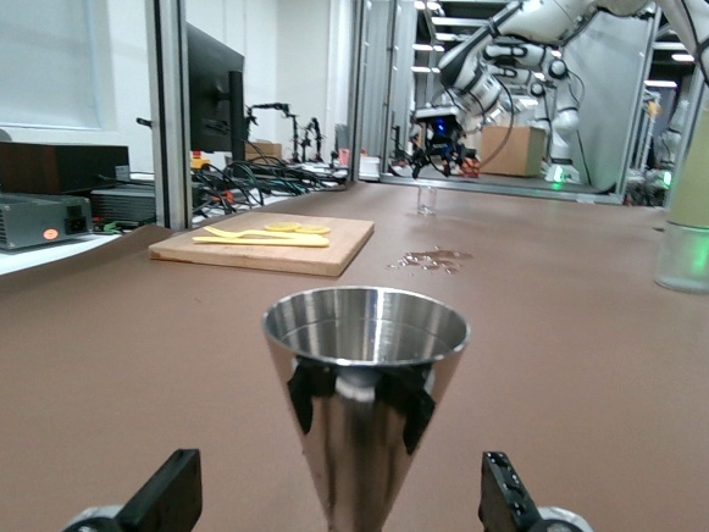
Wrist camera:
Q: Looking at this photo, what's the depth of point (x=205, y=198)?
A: 1.00 m
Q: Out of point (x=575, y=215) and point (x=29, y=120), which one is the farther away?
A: point (x=29, y=120)
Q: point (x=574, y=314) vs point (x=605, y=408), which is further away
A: point (x=574, y=314)
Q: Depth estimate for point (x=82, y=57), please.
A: 2.89 m
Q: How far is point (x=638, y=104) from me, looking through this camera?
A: 2.20 m
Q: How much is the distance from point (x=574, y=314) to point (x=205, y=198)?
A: 0.77 m
